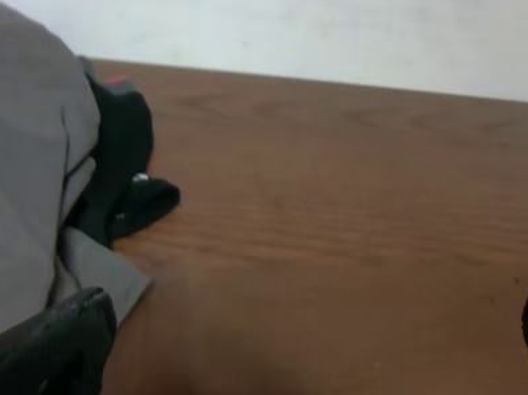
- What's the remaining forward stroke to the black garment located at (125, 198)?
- 21.1 centimetres
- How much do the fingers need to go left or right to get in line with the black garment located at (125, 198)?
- 14.9 centimetres to the left
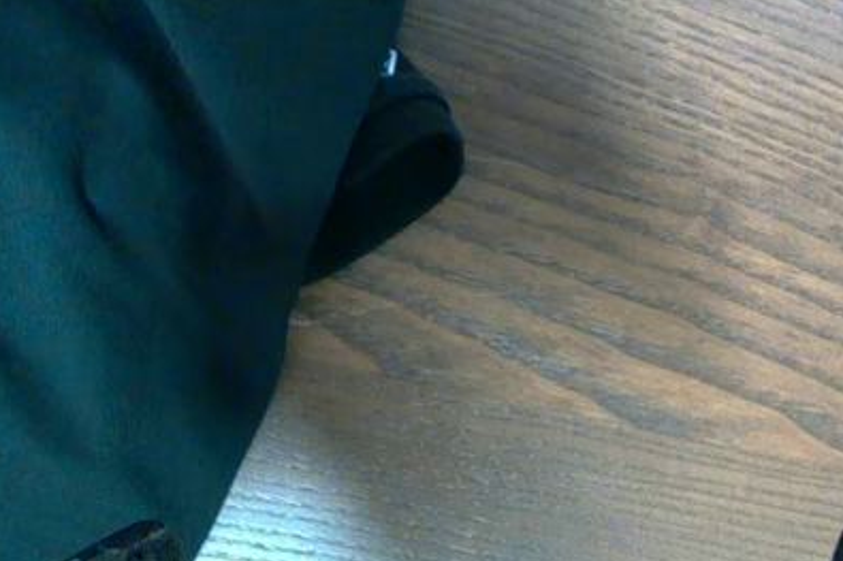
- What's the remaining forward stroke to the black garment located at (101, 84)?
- 9.3 centimetres
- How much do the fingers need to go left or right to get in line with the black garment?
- 9.3 centimetres to the left
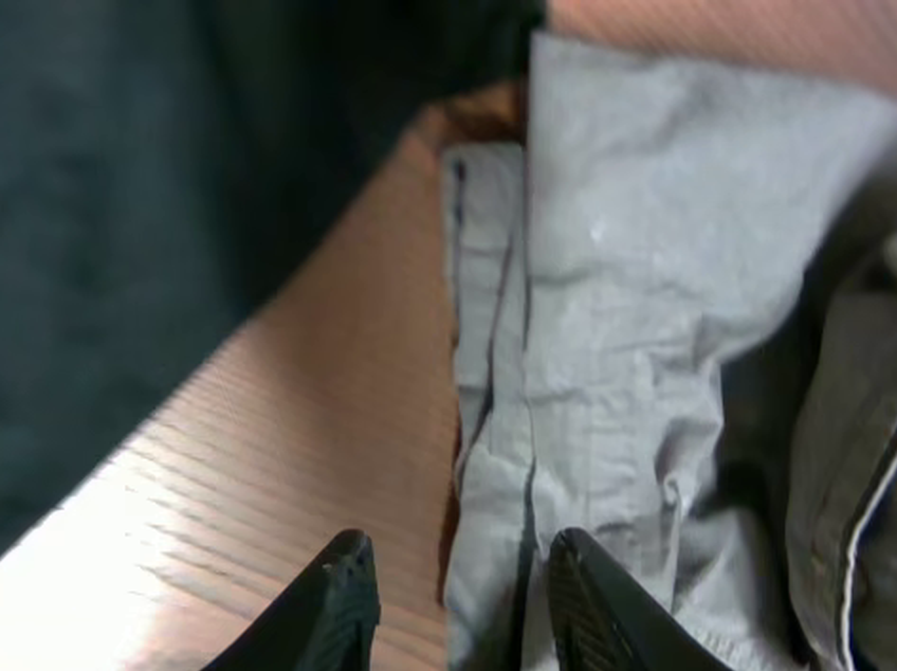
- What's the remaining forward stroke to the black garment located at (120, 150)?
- 11.8 centimetres
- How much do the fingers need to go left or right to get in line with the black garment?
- 10.2 centimetres to the left
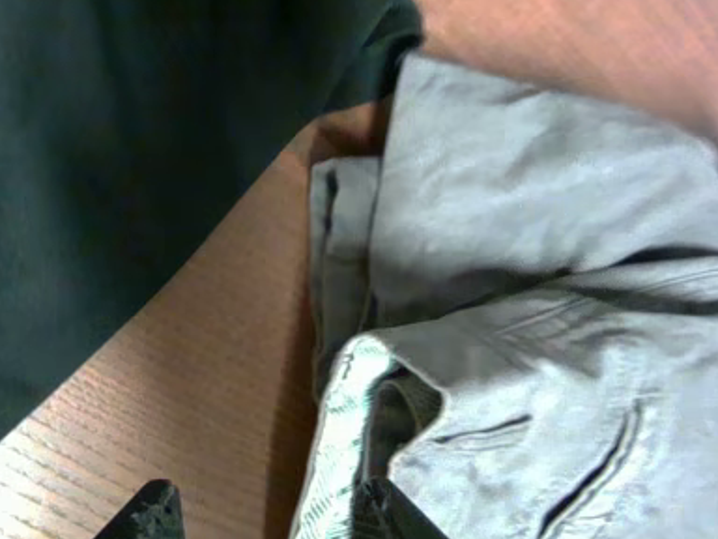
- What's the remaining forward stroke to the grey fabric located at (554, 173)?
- 18.0 centimetres
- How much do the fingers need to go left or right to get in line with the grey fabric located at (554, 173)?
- 12.0 centimetres to the right
